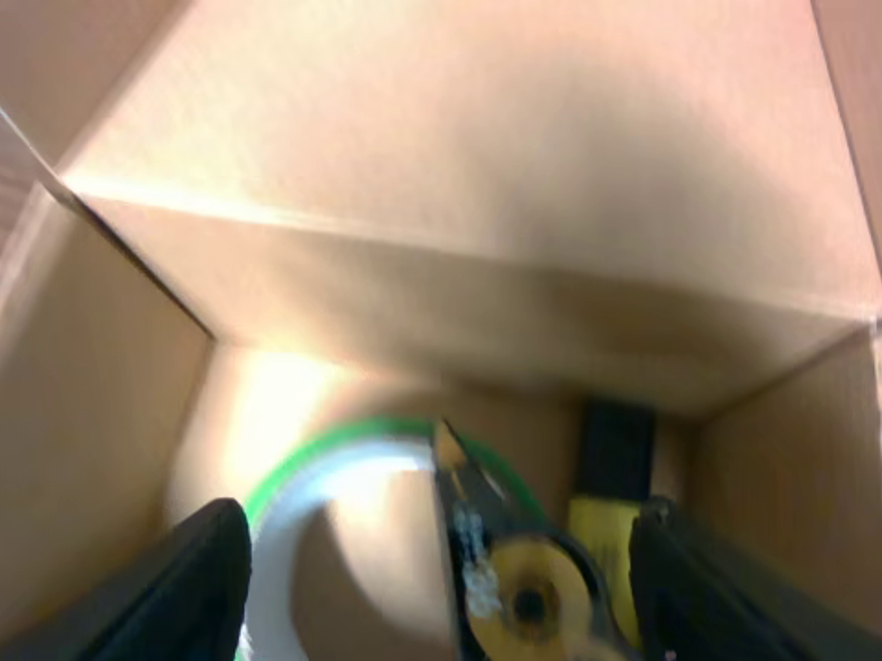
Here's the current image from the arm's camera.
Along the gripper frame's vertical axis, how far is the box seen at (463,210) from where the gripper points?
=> Relative to where the jaws point in the wrist view, the box is 3.9 centimeters up.
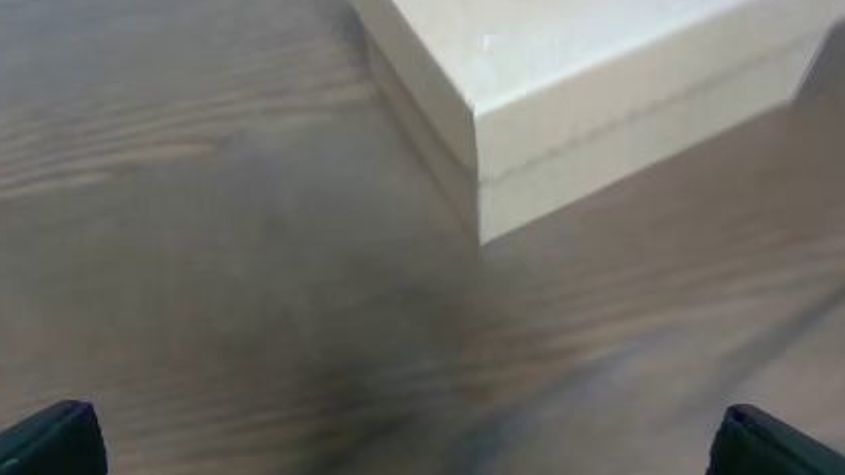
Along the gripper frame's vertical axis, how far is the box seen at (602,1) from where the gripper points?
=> Relative to where the jaws point in the wrist view, the box is 3.0 centimeters up.
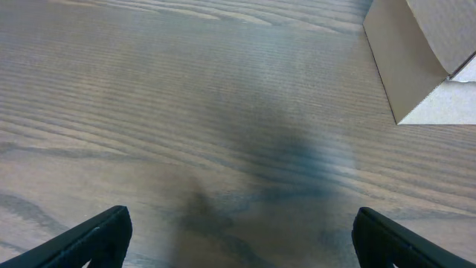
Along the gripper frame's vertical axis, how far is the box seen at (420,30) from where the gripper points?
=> Relative to where the jaws point in the wrist view, the box is 6.3 centimeters up.
